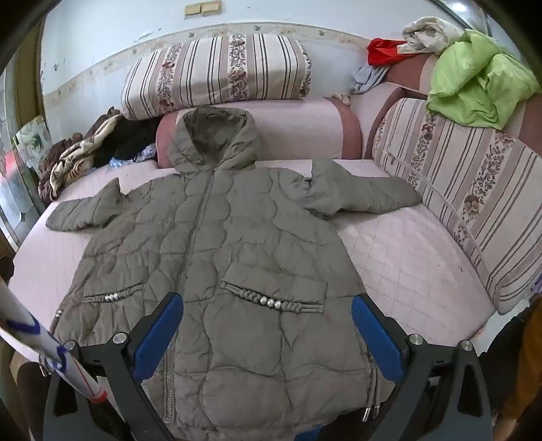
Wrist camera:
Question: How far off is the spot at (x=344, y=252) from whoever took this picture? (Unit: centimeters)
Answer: About 31.0 centimeters.

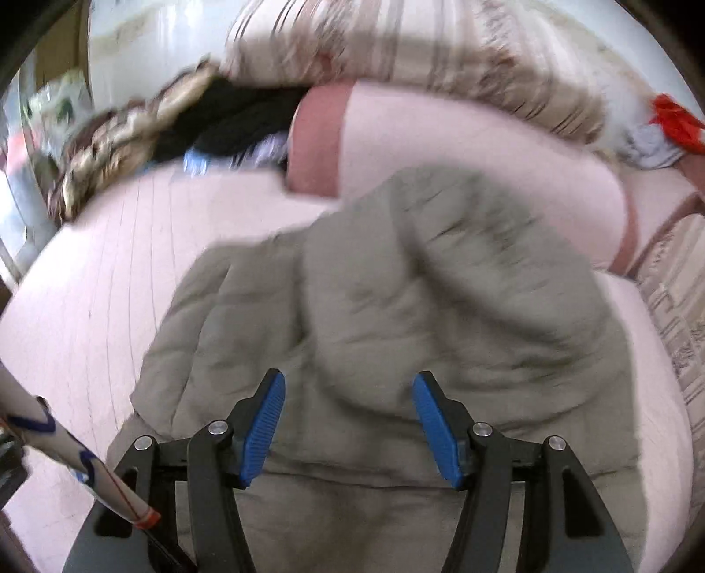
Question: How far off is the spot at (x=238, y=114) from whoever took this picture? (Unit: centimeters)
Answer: About 43.1 centimeters.

